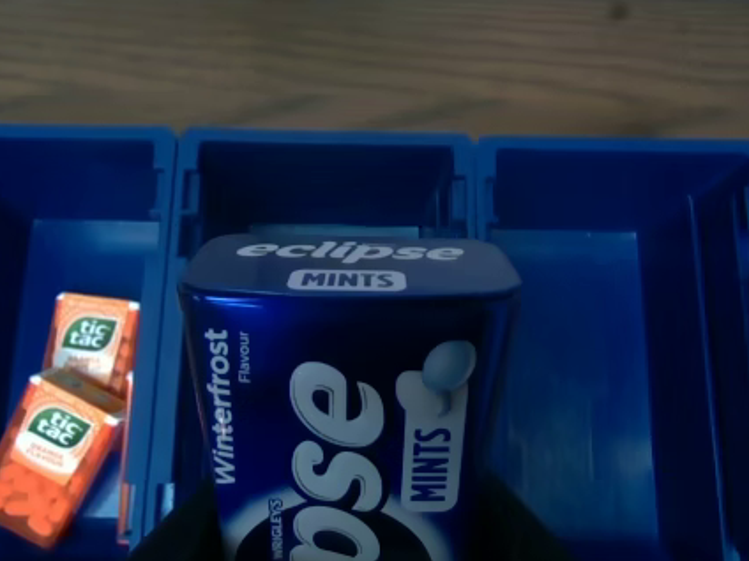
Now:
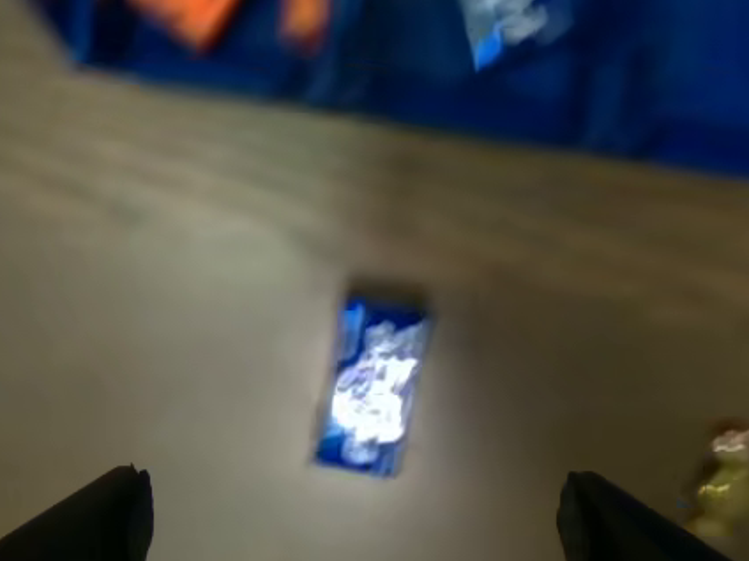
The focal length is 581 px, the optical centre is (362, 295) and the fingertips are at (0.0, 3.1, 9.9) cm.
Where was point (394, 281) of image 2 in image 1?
out of view
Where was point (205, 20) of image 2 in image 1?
[48, 524]
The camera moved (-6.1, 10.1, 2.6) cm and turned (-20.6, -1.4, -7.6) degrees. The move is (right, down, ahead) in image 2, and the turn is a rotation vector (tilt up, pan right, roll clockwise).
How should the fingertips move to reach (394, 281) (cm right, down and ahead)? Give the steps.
In image 1: out of view, so can't triangulate
Estimated depth ≈ 25.8 cm
Right of the camera = (x - centre x) · depth / focal length = (394 - 362) · 25.8 / 581 = 1.4 cm
Down from the camera = (y - centre y) · depth / focal length = (281 - 295) · 25.8 / 581 = -0.6 cm
Offset = (right, down, depth) - fingertips = (1.4, -0.6, 25.8) - (0.0, 3.1, 9.9) = (1.4, -3.7, 15.9) cm
Between the fingers? no
